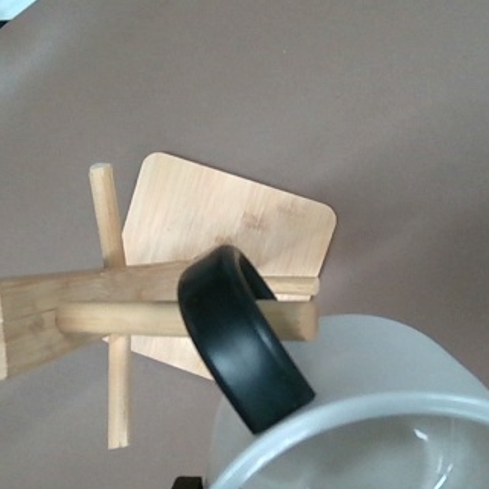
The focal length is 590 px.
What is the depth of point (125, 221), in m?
0.489
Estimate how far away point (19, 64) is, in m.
0.489
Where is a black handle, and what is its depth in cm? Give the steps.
Location: (242, 335)
Edges: (197, 261), (290, 413)
Size in pixels = sqrt((290 - 197)^2 + (413 - 261)^2) = 178 px
Physical size: about 3.9 cm
Distance = focal length * physical size / size in pixels = 590 * 3.9 / 178 = 12.9 cm
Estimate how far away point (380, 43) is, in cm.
44.5
